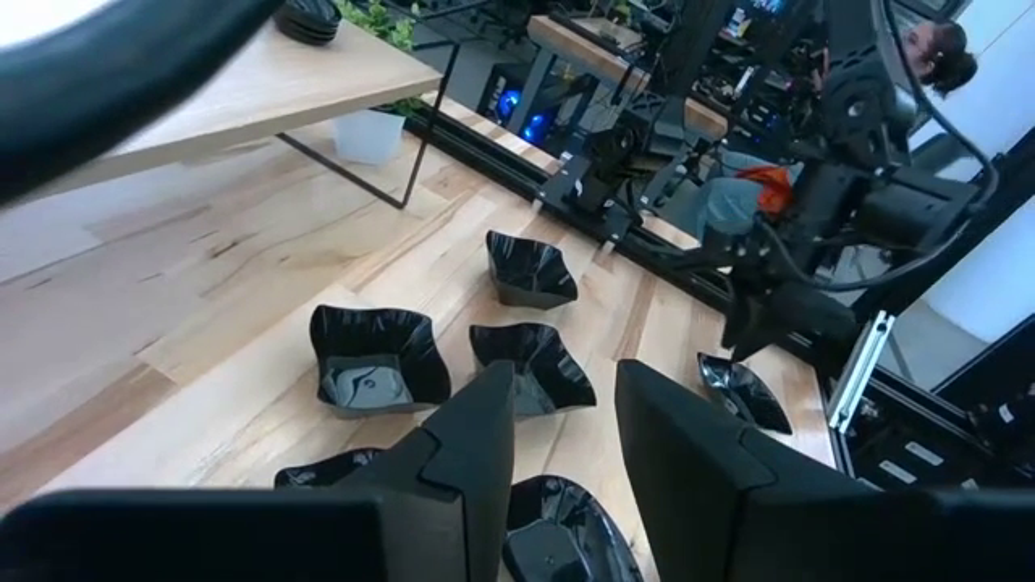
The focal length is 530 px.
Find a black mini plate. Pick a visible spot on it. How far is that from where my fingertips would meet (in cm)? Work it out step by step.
Where the fingertips would meet: at (569, 388), depth ~ 11.0 cm
Black mini plate: at (738, 388), depth ~ 52.8 cm
Forward = object depth - fingertip depth = 52.8 - 11.0 = 41.8 cm
Right of the fingertips ~ 21.0 cm
Down from the fingertips ~ 7.4 cm
Distance = sqrt(forward**2 + right**2 + down**2) = sqrt(41.8**2 + 21.0**2 + 7.4**2) = 47.4 cm
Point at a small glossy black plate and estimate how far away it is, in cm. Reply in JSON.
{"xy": [566, 544], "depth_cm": 32.9}
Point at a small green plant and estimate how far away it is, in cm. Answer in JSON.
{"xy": [393, 29], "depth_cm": 52.2}
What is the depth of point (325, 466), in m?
0.32
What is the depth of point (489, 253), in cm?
52.8
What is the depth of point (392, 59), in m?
0.47
